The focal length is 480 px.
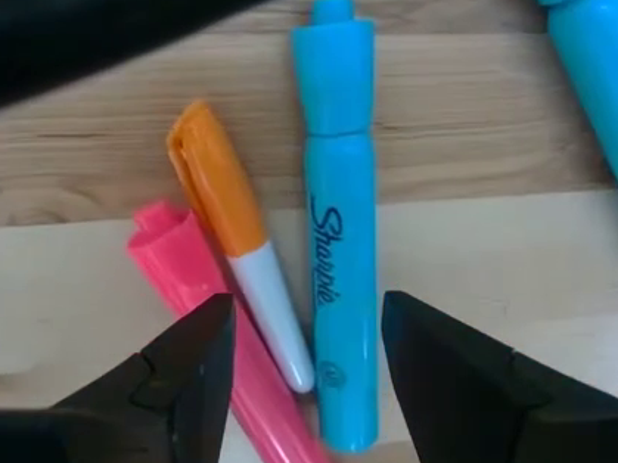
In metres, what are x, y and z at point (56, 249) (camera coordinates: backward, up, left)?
(-0.119, -0.005, 0.066)

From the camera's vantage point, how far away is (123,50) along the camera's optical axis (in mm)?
106

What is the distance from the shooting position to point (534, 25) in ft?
0.41

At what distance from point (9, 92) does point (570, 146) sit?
0.15 meters

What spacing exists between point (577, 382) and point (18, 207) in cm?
12.1

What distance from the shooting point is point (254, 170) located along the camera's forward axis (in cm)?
12.3

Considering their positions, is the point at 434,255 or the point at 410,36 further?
the point at 434,255

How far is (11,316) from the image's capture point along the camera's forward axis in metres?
0.12

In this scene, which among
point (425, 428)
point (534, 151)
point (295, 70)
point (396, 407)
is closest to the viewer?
point (425, 428)

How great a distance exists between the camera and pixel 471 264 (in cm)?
14.9

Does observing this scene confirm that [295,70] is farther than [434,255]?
No

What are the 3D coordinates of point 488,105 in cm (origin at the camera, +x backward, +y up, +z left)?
(-13.1, 3.4, -4.7)

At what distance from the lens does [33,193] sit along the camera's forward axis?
0.11 meters

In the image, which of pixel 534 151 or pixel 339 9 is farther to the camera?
pixel 534 151

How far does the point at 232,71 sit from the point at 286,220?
1.61 inches

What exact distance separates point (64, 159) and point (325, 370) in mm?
88

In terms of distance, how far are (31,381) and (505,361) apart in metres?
0.12

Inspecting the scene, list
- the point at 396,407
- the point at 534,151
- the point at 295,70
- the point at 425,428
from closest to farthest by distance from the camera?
1. the point at 425,428
2. the point at 295,70
3. the point at 534,151
4. the point at 396,407

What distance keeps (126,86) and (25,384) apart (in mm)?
90

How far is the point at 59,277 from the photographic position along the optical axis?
0.400 feet

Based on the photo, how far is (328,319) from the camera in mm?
126

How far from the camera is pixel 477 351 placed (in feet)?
0.25

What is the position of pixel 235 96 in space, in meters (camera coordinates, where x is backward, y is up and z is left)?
(-0.116, 0.033, 0.018)
